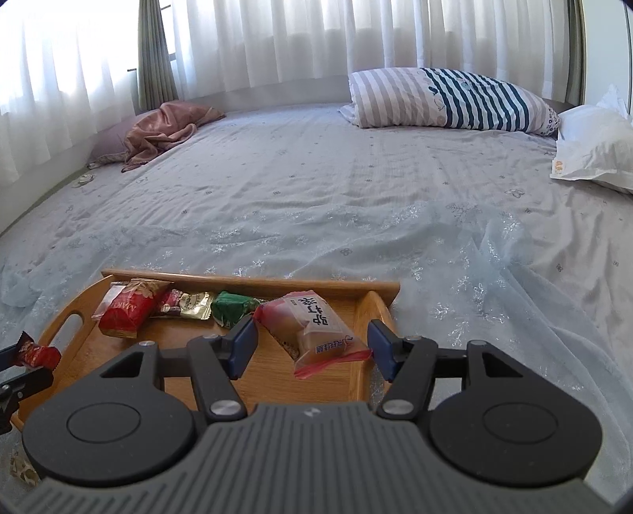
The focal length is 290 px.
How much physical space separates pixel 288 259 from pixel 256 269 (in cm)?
3.9

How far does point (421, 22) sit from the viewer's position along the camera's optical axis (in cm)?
99.5

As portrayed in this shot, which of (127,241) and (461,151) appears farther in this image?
(461,151)

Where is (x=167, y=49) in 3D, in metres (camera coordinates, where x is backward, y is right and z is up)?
(-1.173, -0.787, 1.106)

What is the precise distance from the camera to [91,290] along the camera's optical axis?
0.949 ft

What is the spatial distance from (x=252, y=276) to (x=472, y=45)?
149.4 centimetres

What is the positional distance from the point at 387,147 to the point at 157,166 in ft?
2.210

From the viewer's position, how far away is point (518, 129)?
2.780 feet

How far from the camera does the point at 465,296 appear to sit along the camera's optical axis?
0.880 feet

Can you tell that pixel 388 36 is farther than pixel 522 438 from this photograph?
Yes

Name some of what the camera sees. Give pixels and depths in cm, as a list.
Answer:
- cake packet (317, 328): 12.6 cm

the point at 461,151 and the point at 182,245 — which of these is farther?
the point at 461,151

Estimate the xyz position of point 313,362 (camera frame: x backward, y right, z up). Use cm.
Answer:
(-12.0, 0.0, -4.7)

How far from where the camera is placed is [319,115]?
1104mm

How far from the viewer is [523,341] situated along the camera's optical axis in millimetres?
207

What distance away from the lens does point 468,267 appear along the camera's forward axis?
293 mm

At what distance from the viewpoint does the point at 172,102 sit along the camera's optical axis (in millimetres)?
1222

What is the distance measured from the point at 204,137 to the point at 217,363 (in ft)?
3.713
